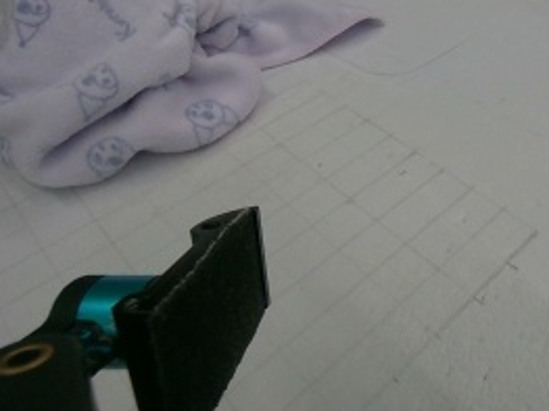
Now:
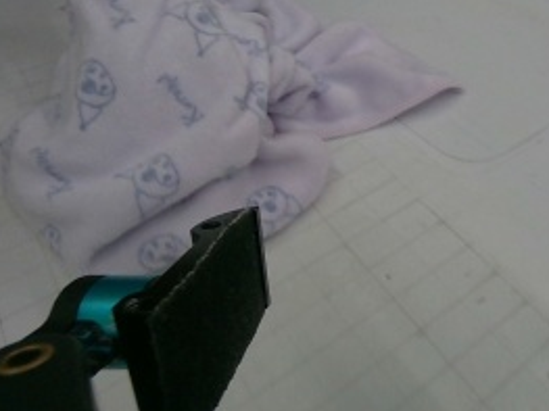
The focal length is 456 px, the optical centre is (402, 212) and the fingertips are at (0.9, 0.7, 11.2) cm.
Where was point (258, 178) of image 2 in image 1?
[194, 92]
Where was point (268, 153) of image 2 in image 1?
[201, 68]
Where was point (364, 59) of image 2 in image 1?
out of view
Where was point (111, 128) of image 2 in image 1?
[49, 43]
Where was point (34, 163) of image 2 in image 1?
out of view
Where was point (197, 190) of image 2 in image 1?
[136, 96]
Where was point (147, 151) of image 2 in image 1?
[85, 63]
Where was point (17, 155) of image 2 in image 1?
out of view
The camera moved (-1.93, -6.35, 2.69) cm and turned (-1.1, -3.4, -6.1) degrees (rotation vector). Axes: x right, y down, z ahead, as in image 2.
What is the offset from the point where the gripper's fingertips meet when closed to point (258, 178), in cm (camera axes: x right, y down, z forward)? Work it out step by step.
In image 1: (194, 92)
Lens distortion: small
With the camera's turn undone = (194, 92) rotated by (1.1, 3.4, 6.1) degrees = (239, 66)
Disparity in y = 66 - 178 = -112 px
Pixels from centre = 66 - 212 = -146 px
Depth = (focal length · move down - pixels from centre · move ahead) / disparity = (456 · (-6.35) - (-146) · 2.69) / (-112) = (-2895.6 - (-392.74)) / (-112) = -2502.86 / (-112) = 22.3 cm
Right of the camera = (x - centre x) · depth / focal length = (258 - 402) · 22.3 / 456 = -7.0 cm
Down from the camera = (y - centre y) · depth / focal length = (178 - 212) · 22.3 / 456 = -1.7 cm
From the fingertips = (right, down, depth) - fingertips = (-7.0, -1.7, 22.3) - (0.9, 0.7, 11.2) = (-7.9, -2.4, 11.1) cm
Between the fingers? no
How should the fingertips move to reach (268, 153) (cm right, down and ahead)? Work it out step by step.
In image 1: (201, 68)
Lens distortion: small
With the camera's turn undone = (201, 68) rotated by (1.1, 3.4, 6.1) degrees = (248, 43)
Disparity in y = 43 - 153 = -110 px
Pixels from centre = 43 - 212 = -169 px
Depth = (focal length · move down - pixels from centre · move ahead) / disparity = (456 · (-6.35) - (-169) · 2.69) / (-110) = (-2895.6 - (-454.61)) / (-110) = -2440.99 / (-110) = 22.2 cm
Right of the camera = (x - centre x) · depth / focal length = (268 - 402) · 22.2 / 456 = -6.5 cm
Down from the camera = (y - centre y) · depth / focal length = (153 - 212) · 22.2 / 456 = -2.9 cm
From the fingertips = (right, down, depth) - fingertips = (-6.5, -2.9, 22.2) - (0.9, 0.7, 11.2) = (-7.4, -3.6, 11.0) cm
Between the fingers? no
